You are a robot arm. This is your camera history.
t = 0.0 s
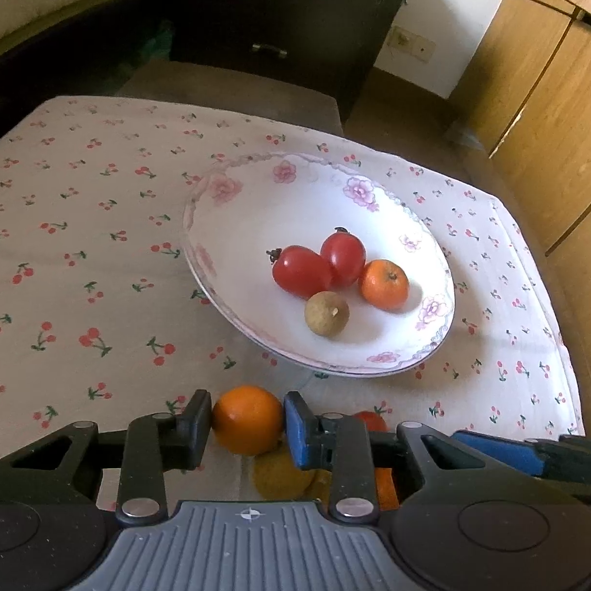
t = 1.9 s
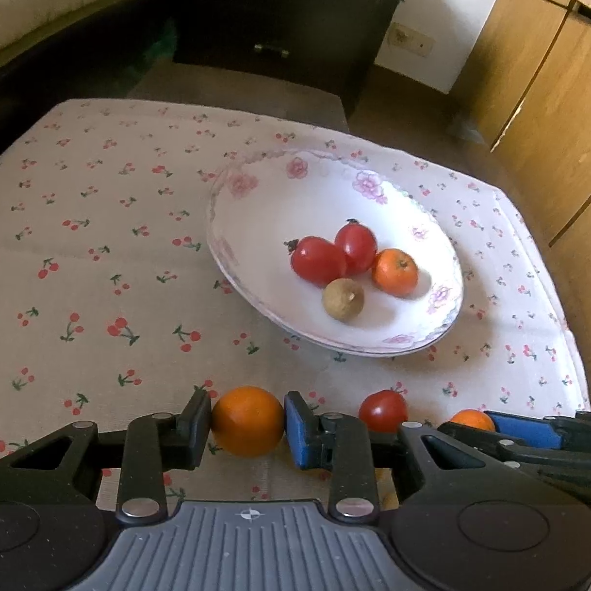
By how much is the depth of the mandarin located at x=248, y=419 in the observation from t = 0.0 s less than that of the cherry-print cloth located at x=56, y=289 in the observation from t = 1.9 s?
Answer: 6.1 cm
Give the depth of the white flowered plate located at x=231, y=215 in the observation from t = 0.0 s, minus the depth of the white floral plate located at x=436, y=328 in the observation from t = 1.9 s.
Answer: 3.8 cm
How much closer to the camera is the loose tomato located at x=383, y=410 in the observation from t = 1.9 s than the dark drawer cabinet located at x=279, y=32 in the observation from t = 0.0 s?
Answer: 55.0 cm
